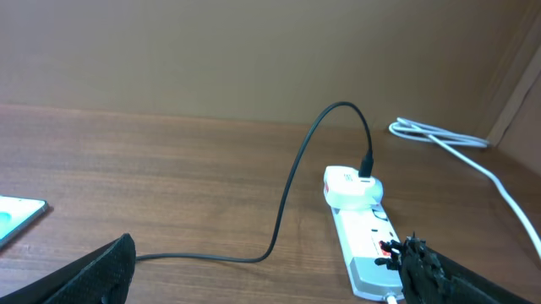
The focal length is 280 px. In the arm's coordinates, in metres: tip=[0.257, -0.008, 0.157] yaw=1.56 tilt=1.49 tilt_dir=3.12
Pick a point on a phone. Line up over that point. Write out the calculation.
Phone: at (21, 210)
Going straight down, the gripper lands: below the picture
Offset right in the picture ≈ -0.271 m
Offset up in the picture ≈ 0.172 m
Picture right, in the arm's axes = (cos(yaw), sin(yaw)) = (cos(1.56), sin(1.56)) = (0.011, 1.000)
Picture up, in the arm's axes = (-sin(yaw), cos(yaw)) = (-1.000, 0.011)
Move = offset right · picture right + offset up · picture up = -0.271 · (0.011, 1.000) + 0.172 · (-1.000, 0.011) = (-0.175, -0.269) m
Target = tip + move = (0.257, -0.008) + (-0.175, -0.269) = (0.082, -0.277) m
Length of the move = √((-0.175)² + (-0.269)²) = 0.321 m
Already lined up (within 0.02 m)? 0.321 ≥ 0.02, so no
